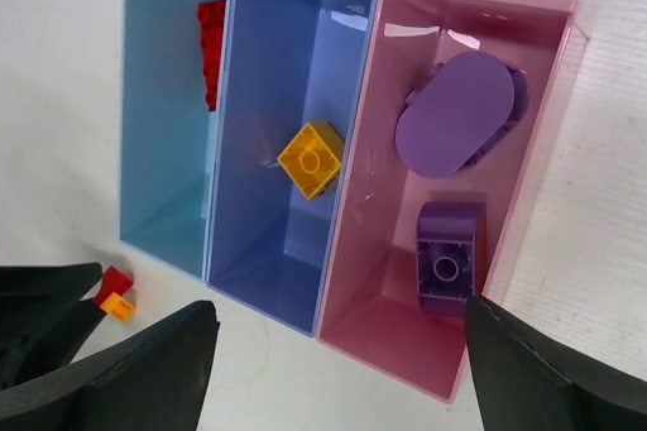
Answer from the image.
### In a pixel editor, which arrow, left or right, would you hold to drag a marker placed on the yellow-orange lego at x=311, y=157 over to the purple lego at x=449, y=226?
Right

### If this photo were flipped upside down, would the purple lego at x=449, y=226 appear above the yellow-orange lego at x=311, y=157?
Yes

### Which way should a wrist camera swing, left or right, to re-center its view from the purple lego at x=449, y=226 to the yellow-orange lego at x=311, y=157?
Left

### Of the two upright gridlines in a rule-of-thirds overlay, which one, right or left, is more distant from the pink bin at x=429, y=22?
Left

